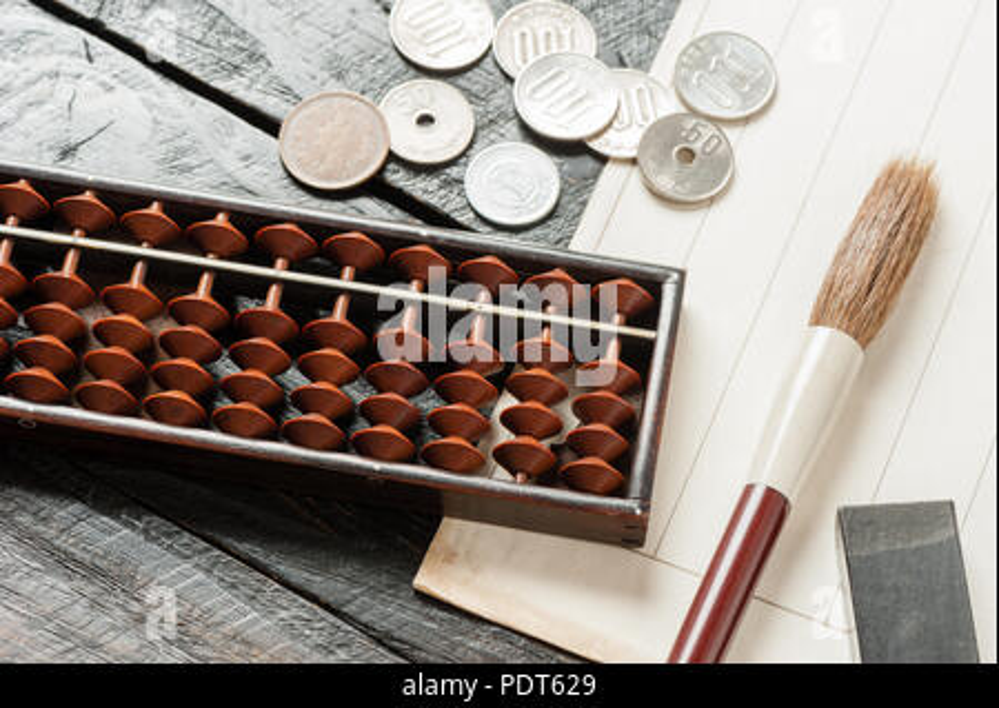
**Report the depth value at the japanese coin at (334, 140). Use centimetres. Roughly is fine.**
Somewhere near 32 cm.

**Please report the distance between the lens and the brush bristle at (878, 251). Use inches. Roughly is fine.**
Maybe 12 in.

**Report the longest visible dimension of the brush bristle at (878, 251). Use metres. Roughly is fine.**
It's 0.03 m long.

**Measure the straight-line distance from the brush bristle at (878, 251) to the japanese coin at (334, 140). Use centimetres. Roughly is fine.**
The distance is about 11 cm.

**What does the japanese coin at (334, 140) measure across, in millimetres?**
Around 22 mm, I'd say.

